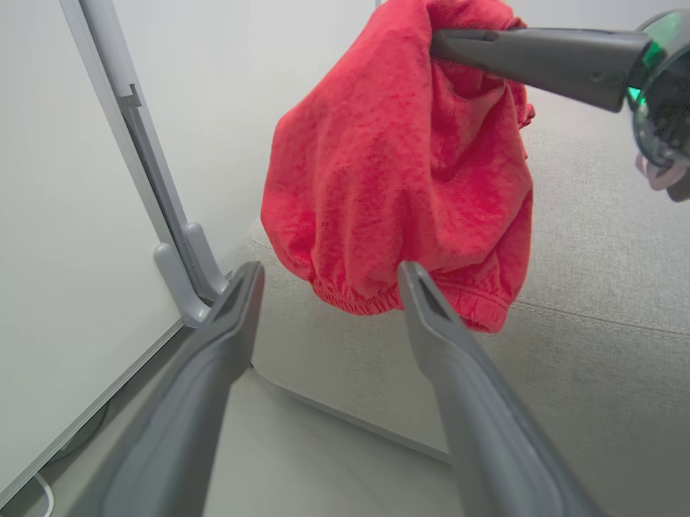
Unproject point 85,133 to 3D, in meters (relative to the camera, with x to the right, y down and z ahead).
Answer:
(-0.370, -0.179, 0.479)

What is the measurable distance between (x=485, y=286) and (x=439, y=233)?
0.050 metres

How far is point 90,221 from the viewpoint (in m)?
0.510

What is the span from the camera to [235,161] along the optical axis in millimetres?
767

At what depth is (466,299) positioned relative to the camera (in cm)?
19.2

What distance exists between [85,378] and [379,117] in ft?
2.062

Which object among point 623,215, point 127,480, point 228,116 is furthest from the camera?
point 228,116

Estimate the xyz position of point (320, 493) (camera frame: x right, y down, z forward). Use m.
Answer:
(-0.033, 0.331, 0.495)

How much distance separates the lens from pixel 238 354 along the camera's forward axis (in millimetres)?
85

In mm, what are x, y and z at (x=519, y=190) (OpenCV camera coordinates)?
(88, -34, 175)

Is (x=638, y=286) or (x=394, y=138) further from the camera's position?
(x=638, y=286)

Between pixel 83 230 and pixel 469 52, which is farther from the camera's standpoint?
pixel 83 230

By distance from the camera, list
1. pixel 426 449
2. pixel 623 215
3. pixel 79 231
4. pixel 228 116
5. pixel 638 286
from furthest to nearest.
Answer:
pixel 228 116, pixel 79 231, pixel 426 449, pixel 623 215, pixel 638 286

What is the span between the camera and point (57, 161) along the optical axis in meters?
0.454

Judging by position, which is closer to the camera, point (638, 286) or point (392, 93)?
point (392, 93)

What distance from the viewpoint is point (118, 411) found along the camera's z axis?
0.628 m

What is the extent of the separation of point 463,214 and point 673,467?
0.985 ft

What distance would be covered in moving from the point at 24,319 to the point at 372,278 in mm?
525

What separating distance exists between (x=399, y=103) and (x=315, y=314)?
0.275 metres

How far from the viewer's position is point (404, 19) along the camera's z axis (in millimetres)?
147

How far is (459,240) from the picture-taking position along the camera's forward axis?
0.556 ft

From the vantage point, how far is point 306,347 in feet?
1.377

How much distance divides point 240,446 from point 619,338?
53.2 centimetres
